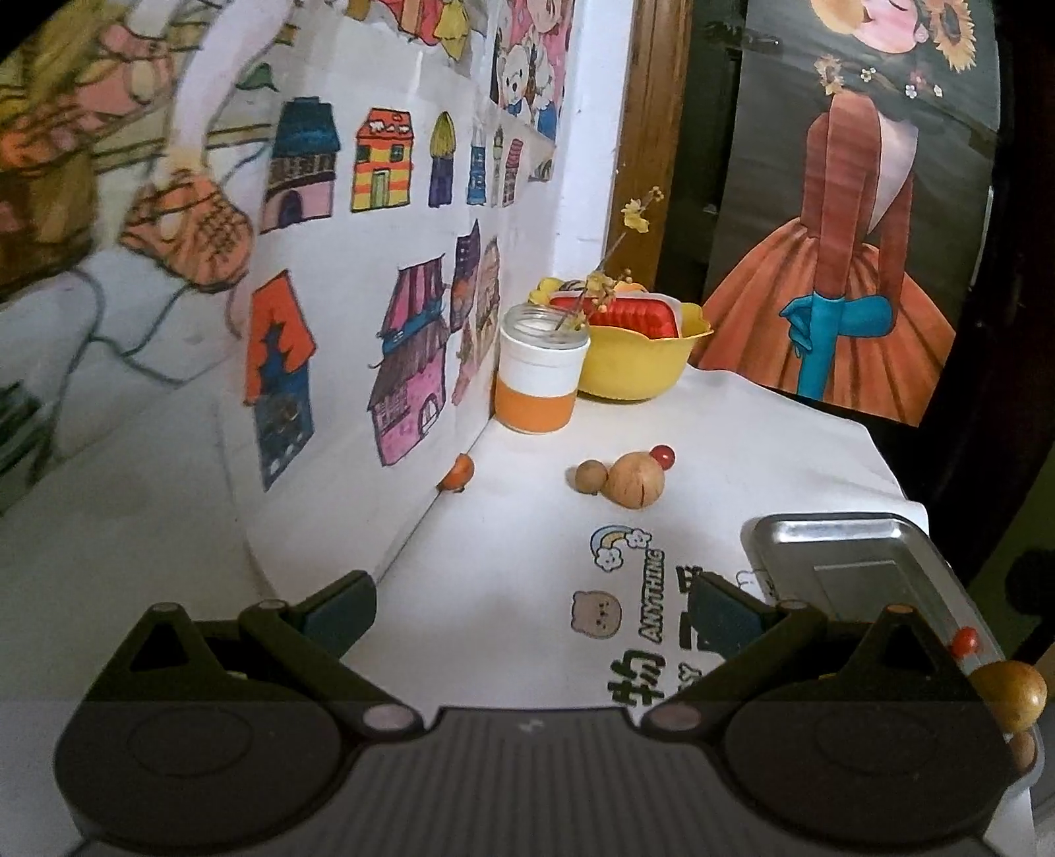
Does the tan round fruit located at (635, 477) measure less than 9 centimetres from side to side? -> yep
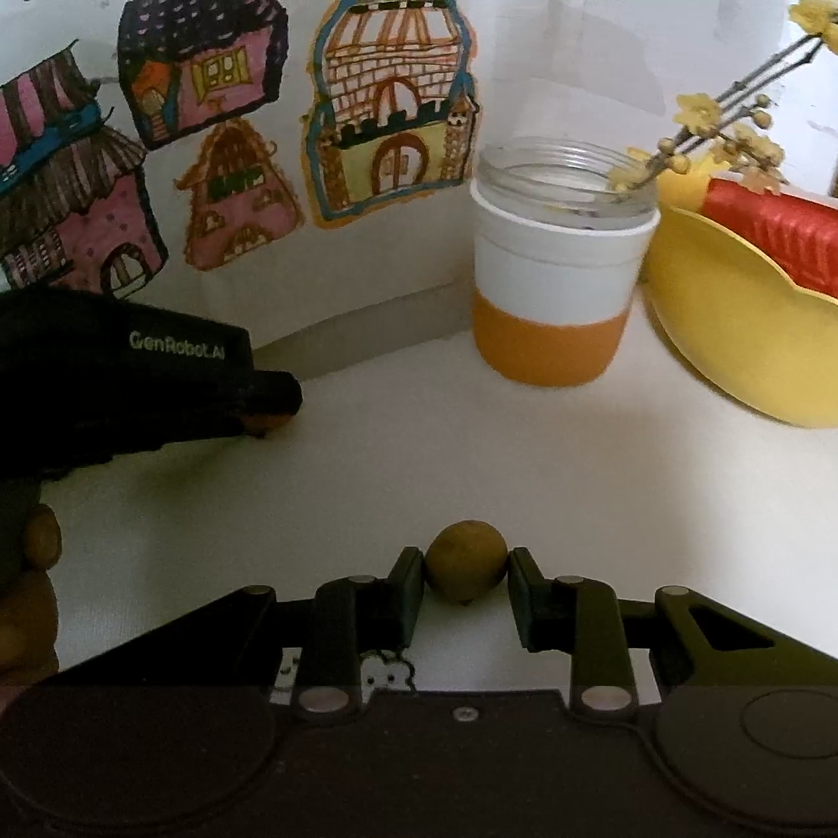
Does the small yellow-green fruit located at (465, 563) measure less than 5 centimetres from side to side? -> yep
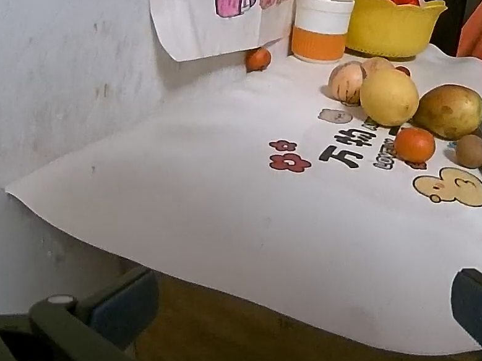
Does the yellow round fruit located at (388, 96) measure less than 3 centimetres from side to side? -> nope
